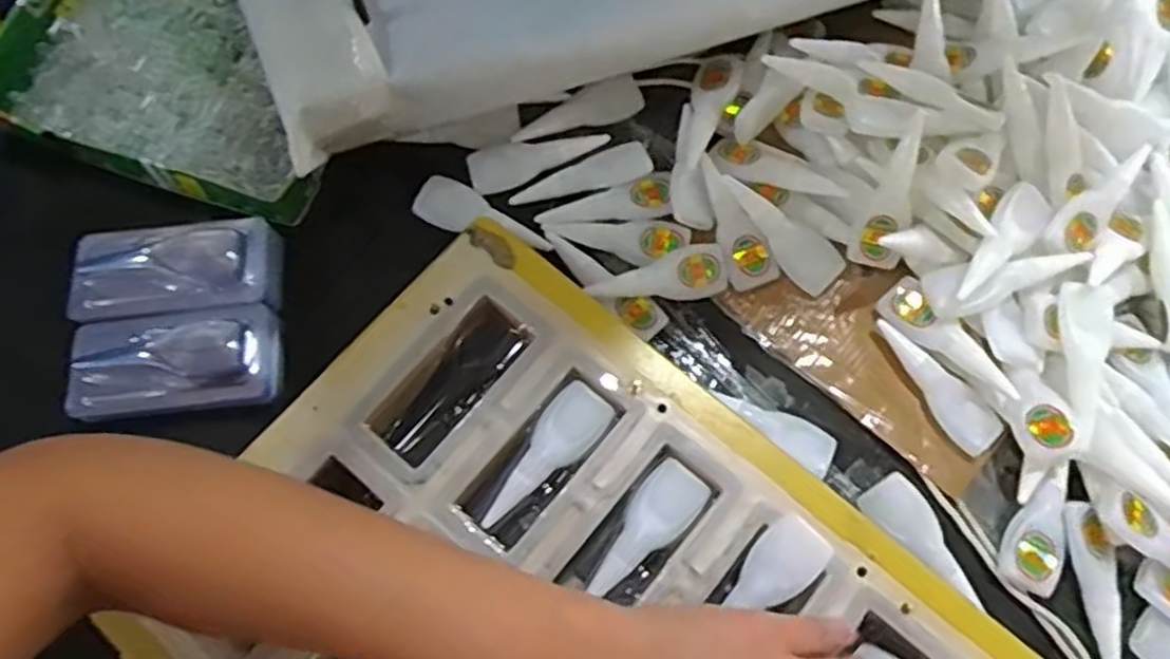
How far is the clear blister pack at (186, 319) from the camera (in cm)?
44.2
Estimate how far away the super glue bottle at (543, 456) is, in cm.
40.9
